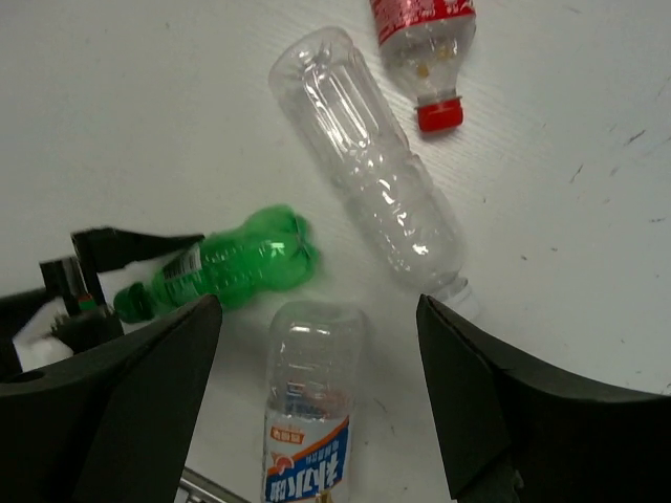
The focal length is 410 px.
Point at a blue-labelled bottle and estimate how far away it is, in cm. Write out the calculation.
Position in the image: (309, 419)
Endpoints: (266, 399), (351, 407)
Apparent size = sqrt((351 - 266)^2 + (407 - 399)^2) = 85 px
Physical size ≈ 5.9 cm
Depth = focal length * physical size / apparent size = 410 * 5.9 / 85 = 28.5 cm
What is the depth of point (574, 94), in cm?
28.2
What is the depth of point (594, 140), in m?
0.284
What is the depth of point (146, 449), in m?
0.091
